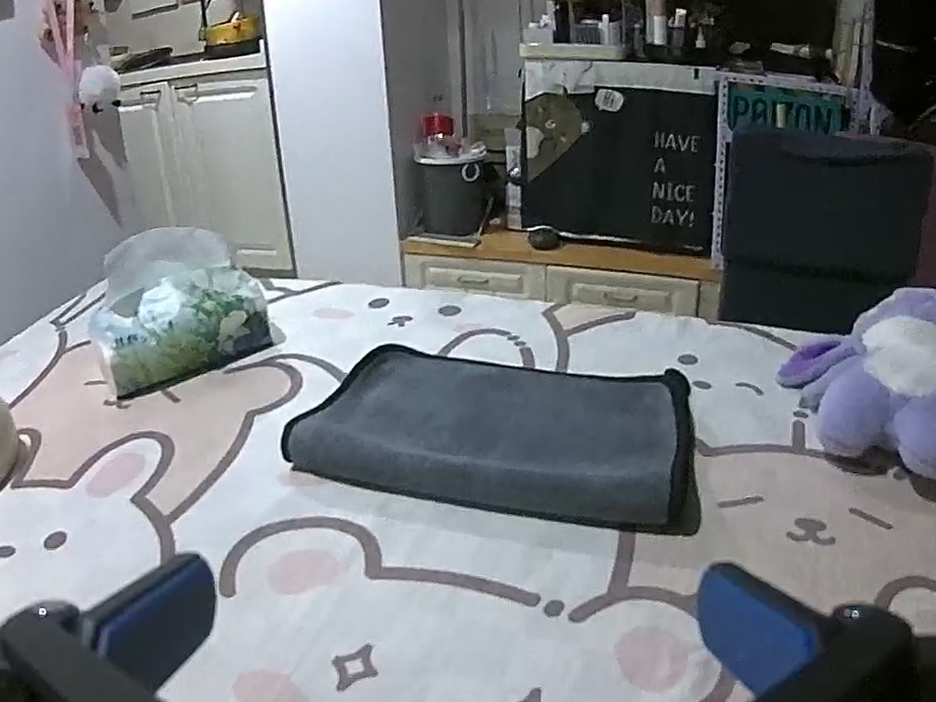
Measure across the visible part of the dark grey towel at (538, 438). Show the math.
Actual size ≈ 31.2 cm
Edge pixels: (296, 417), (691, 452)
Size in pixels = √((691 − 296)² + (452 − 417)²) = 397 px
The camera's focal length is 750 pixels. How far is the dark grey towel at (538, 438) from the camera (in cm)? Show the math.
Depth = focal length × actual size / size in pixels = 750 × 31.2 / 397 = 58.9 cm
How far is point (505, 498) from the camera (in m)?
0.529
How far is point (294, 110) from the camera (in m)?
2.424
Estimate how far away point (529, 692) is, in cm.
39.7
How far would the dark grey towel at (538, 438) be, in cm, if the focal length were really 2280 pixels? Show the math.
Depth = focal length × actual size / size in pixels = 2280 × 31.2 / 397 = 179.2 cm
